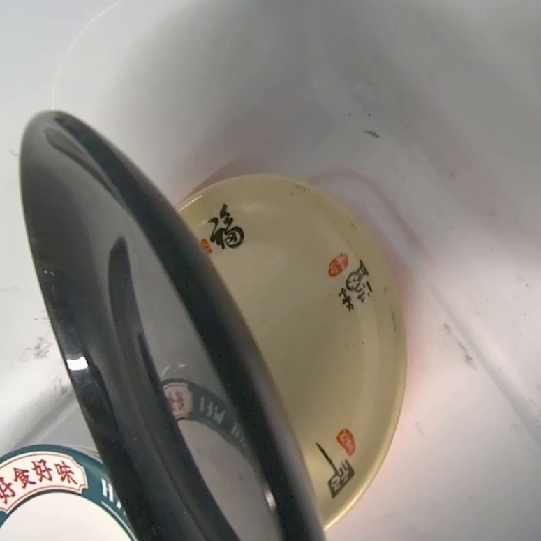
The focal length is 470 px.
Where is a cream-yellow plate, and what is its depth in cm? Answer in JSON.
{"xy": [301, 266], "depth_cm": 20.3}
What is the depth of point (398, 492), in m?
0.20
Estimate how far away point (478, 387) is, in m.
0.19
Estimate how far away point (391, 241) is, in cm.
21.0
